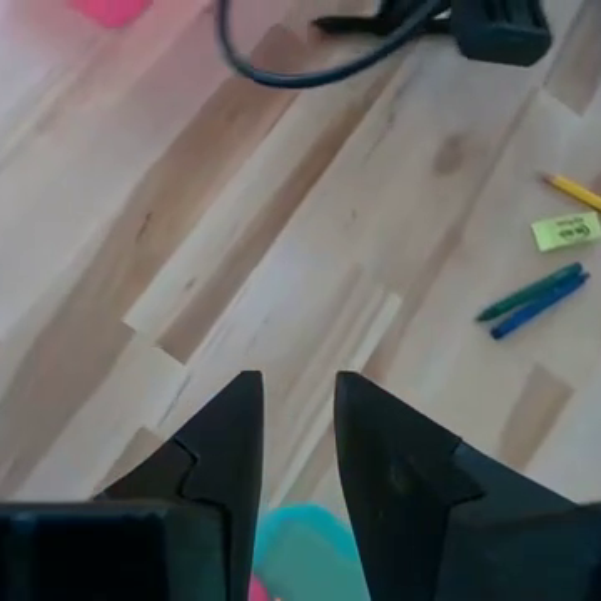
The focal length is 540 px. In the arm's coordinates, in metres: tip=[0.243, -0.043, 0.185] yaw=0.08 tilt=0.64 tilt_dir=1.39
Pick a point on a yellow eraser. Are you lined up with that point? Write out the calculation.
Yellow eraser: at (566, 231)
Going straight down, the gripper lands at: (210, 433)
Offset right in the picture ≈ 0.242 m
Offset up in the picture ≈ 0.135 m
Picture right, in the arm's axes = (cos(yaw), sin(yaw)) = (cos(0.08), sin(0.08)) = (0.997, 0.080)
Picture up, in the arm's axes = (-sin(yaw), cos(yaw)) = (-0.080, 0.997)
Move = offset right × picture right + offset up × picture up = 0.242 × (0.997, 0.080) + 0.135 × (-0.080, 0.997) = (0.230, 0.154) m
Target = tip + move = (0.243, -0.043) + (0.230, 0.154) = (0.473, 0.111) m
Distance to move = √(0.230² + 0.154²) = 0.277 m
Lined up (within 0.02 m)? 0.277 ≥ 0.02, so no
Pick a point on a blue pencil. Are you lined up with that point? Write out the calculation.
Blue pencil: at (530, 311)
Going straight down, the gripper lands at: (210, 433)
Offset right in the picture ≈ 0.206 m
Offset up in the picture ≈ 0.077 m
Picture right, in the arm's axes = (cos(yaw), sin(yaw)) = (cos(0.08), sin(0.08)) = (0.997, 0.080)
Picture up, in the arm's axes = (-sin(yaw), cos(yaw)) = (-0.080, 0.997)
Move = offset right × picture right + offset up × picture up = 0.206 × (0.997, 0.080) + 0.077 × (-0.080, 0.997) = (0.199, 0.093) m
Target = tip + move = (0.243, -0.043) + (0.199, 0.093) = (0.442, 0.050) m
Distance to move = √(0.199² + 0.093²) = 0.220 m
Lined up (within 0.02 m)? 0.220 ≥ 0.02, so no
